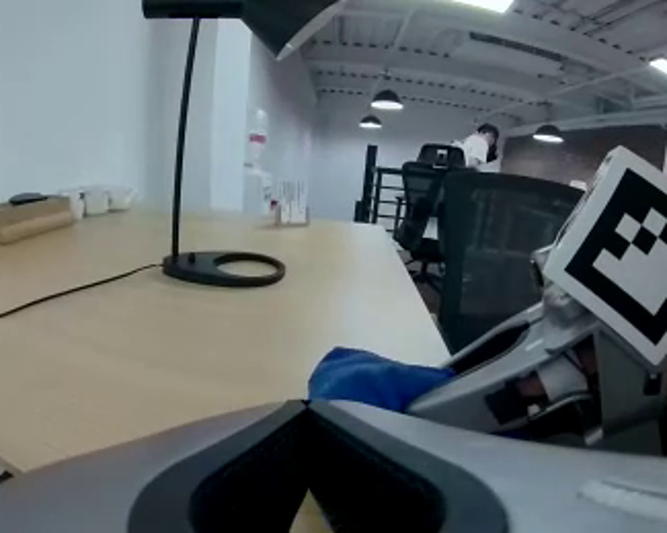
[request] From the camera's point of view, how much farther is the spot at (241, 138) than the spot at (563, 390)? Roughly is fine. Reply in plain English.
[reply] It's 1.5 m farther away.
[request] Depth reading at the spot at (507, 72)? Roughly is fine. Reply in plain English.
[reply] About 4.1 m from the camera.
[request] If you measured straight from the spot at (380, 72) to the spot at (444, 58) with a ruler, what would you get? Roughly is fine. Reply in plain English.
[reply] approx 1.0 m
[request] Estimate how far from the lens the spot at (380, 72) is. Roughly is fine. Reply in plain English.
[reply] The spot at (380, 72) sits about 4.4 m away.
[request] Checking: how far is the spot at (468, 93) from my camera right now? Roughly is fine. Reply in plain English.
[reply] 4.5 m, roughly.
[request] In terms of distance to the camera, which is greater: the spot at (107, 361) or the spot at (444, 58)? Reply in plain English.
[reply] I'd go with the spot at (444, 58).
